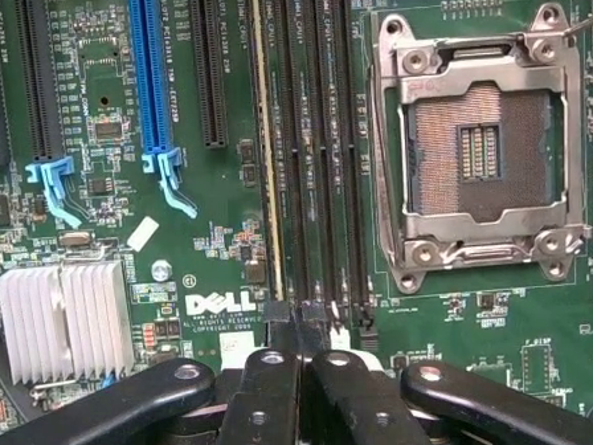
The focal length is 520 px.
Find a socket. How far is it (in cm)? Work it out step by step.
Position in the image: (485, 145)
Edges: (473, 40), (487, 266)
Size in pixels = sqrt((487 - 473)^2 + (266 - 40)^2) = 226 px
Physical size: about 8.3 cm
Depth = focal length * physical size / size in pixels = 520 * 8.3 / 226 = 19.1 cm
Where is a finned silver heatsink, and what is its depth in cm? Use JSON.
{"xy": [64, 319], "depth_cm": 19.3}
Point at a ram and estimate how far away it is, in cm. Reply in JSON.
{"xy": [262, 111], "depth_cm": 17.8}
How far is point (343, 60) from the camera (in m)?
0.19
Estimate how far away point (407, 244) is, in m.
0.19
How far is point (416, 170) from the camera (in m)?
0.19
